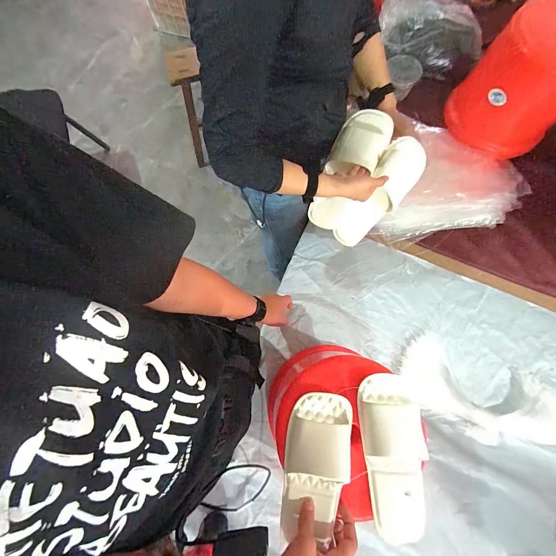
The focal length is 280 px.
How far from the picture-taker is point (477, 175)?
780mm

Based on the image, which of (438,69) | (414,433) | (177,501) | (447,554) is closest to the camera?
(177,501)

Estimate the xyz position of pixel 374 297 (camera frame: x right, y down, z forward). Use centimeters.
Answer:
(26.5, 5.4, 77.0)

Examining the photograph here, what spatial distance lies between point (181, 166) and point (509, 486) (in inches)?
73.28

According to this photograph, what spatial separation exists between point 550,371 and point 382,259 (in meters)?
0.486

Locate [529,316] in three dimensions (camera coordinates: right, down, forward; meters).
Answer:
(0.675, 0.102, 0.752)

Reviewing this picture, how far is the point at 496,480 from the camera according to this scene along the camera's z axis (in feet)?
2.109

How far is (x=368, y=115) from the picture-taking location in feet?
2.065

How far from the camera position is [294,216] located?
0.794 metres

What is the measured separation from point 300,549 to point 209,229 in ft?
4.869

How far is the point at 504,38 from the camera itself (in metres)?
0.688

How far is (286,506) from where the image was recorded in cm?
43.1

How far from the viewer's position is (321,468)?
0.399m

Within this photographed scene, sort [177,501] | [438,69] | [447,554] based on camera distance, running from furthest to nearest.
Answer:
[438,69]
[447,554]
[177,501]

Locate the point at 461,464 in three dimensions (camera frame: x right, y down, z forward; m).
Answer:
(0.425, 0.432, 0.649)

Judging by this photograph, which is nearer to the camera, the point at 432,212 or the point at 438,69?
the point at 432,212

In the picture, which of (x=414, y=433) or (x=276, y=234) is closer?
(x=414, y=433)

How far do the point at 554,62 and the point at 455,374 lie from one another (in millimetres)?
776

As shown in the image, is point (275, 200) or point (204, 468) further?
point (275, 200)

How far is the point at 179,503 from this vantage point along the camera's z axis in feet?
1.271

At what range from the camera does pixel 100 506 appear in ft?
0.822

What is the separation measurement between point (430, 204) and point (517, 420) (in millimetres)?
556

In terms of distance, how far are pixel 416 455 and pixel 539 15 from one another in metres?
1.008
